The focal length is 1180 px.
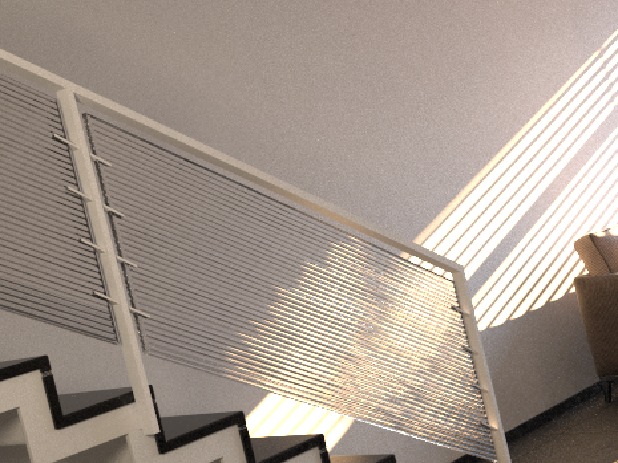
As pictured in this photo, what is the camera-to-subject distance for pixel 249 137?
503 cm

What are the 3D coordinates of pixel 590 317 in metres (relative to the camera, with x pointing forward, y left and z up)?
(6.09, -1.48, -0.46)

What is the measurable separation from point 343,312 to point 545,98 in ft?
10.2

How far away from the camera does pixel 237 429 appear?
3.62 m

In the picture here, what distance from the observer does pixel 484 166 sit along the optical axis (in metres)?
6.10

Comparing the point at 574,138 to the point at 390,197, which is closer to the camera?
the point at 390,197

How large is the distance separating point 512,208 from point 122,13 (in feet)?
8.11

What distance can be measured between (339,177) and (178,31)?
101 centimetres

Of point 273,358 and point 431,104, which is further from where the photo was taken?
point 431,104

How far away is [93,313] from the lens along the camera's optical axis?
3287 mm

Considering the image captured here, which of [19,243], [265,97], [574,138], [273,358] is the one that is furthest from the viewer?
[574,138]

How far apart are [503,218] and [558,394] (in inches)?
39.7

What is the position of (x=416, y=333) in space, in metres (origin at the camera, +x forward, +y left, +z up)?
(4.15, -0.38, -0.36)

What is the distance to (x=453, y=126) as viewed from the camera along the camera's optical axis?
5977mm

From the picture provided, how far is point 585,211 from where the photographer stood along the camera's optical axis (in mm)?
6682

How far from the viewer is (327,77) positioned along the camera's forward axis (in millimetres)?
5410

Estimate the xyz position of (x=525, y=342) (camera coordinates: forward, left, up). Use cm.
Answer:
(611, -114, -59)

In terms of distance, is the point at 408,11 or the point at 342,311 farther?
the point at 408,11

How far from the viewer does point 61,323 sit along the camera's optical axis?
10.6 feet

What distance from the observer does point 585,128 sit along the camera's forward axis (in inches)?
268

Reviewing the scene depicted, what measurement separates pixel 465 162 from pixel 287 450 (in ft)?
8.68

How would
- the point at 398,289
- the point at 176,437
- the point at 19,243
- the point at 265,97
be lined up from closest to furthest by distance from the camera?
the point at 19,243
the point at 176,437
the point at 398,289
the point at 265,97

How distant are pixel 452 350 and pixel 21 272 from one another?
1713mm
